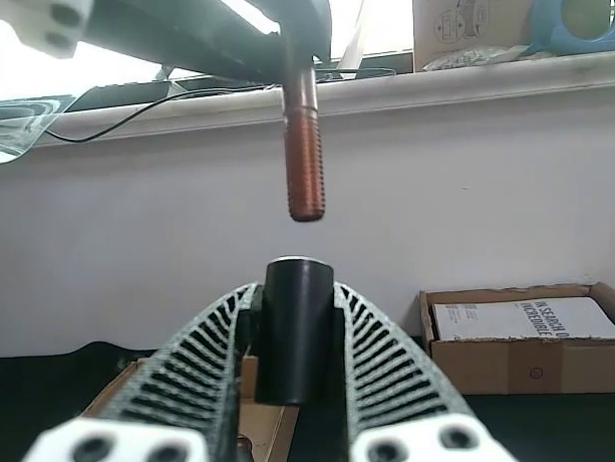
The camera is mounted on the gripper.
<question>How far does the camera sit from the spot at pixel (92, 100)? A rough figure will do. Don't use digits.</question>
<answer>Fifty centimetres</answer>
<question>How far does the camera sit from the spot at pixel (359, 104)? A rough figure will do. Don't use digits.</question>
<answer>Forty-five centimetres</answer>
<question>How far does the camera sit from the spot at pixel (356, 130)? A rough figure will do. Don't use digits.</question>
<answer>Forty-seven centimetres</answer>
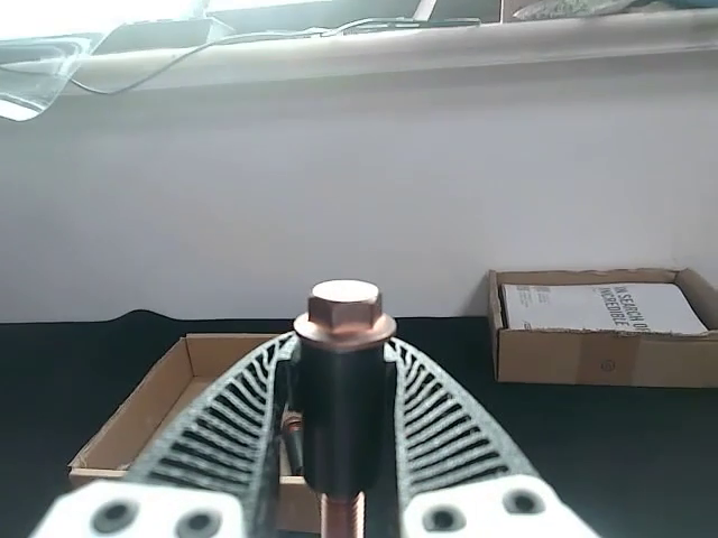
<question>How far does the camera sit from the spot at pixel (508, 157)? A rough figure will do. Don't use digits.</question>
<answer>Forty-seven centimetres</answer>
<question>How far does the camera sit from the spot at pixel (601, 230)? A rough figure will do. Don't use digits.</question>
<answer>Forty-eight centimetres</answer>
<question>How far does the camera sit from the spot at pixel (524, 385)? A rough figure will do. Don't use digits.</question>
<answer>Forty-two centimetres</answer>
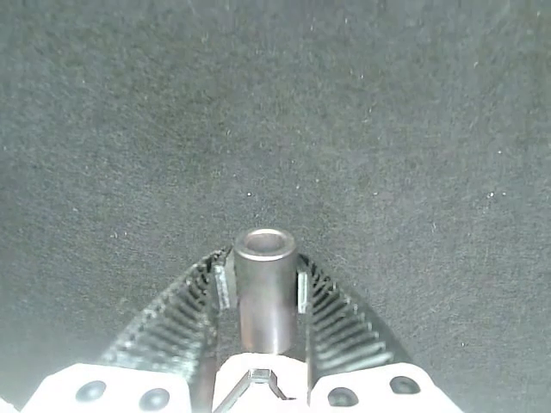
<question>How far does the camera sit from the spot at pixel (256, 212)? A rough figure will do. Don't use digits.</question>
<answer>Eighteen centimetres</answer>
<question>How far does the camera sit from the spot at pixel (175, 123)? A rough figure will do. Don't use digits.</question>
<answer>Sixteen centimetres</answer>
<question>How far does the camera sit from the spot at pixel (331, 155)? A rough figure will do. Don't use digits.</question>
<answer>Seventeen centimetres</answer>
